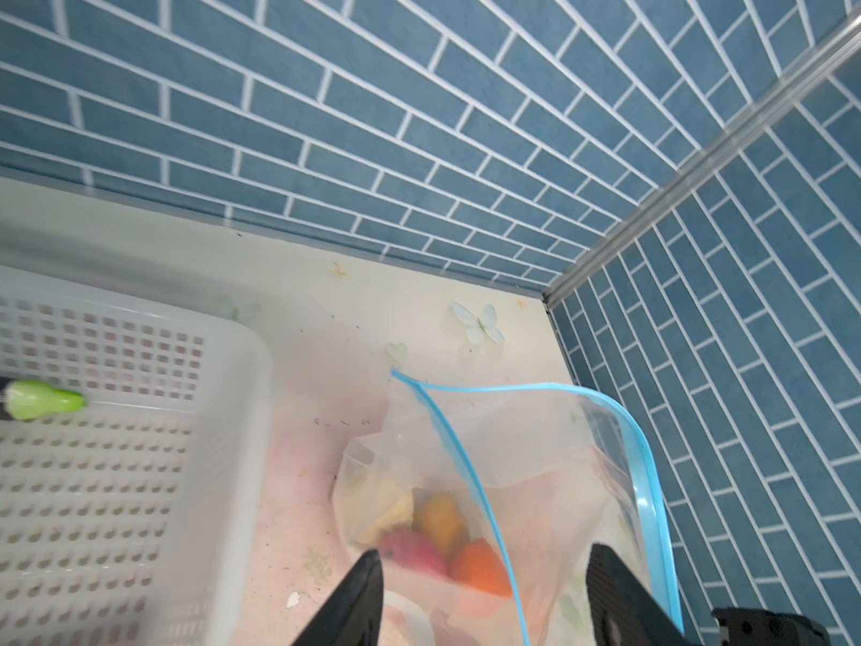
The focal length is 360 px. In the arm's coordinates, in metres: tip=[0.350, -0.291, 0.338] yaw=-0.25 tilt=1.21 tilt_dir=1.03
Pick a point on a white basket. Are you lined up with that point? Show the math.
White basket: pixel (123, 487)
Spot straight below the gripper: (241, 621)
Gap right in the picture ≈ -0.115 m
Gap up in the picture ≈ 0.082 m
Picture right, in the arm's axes = (cos(yaw), sin(yaw)) = (cos(-0.25), sin(-0.25)) = (0.969, -0.247)
Picture up, in the arm's axes = (-sin(yaw), cos(yaw)) = (0.247, 0.969)
Move = gap right · picture right + gap up · picture up = -0.115 · (0.969, -0.247) + 0.082 · (0.247, 0.969) = (-0.091, 0.108) m
New position = tip + move = (0.350, -0.291) + (-0.091, 0.108) = (0.259, -0.183) m
Distance to move = √((-0.091)² + 0.108²) = 0.141 m
Lined up (within 0.02 m)? 0.141 ≥ 0.02, so no
